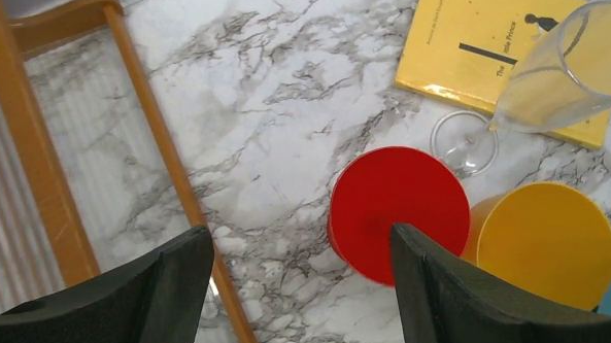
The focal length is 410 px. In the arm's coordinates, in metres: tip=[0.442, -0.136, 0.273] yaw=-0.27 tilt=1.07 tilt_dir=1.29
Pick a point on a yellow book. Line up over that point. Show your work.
Yellow book: at (479, 20)
Going straight down, the gripper lands at: (310, 250)
Error right in the image: about 0.177 m
Error up in the image: about 0.232 m
Image right, in the arm's axes = (cos(yaw), sin(yaw)) = (cos(-0.27), sin(-0.27)) = (0.964, -0.267)
Image up, in the arm's axes = (-sin(yaw), cos(yaw)) = (0.267, 0.964)
Move = error right * image right + error up * image up = 0.177 * (0.964, -0.267) + 0.232 * (0.267, 0.964) = (0.233, 0.176) m
Goal = tip + move = (0.442, -0.136) + (0.233, 0.176) = (0.675, 0.040) m
Length of the move = sqrt(0.233^2 + 0.176^2) = 0.292 m
Lined up before the move (within 0.02 m)? 0.292 >= 0.02, so no
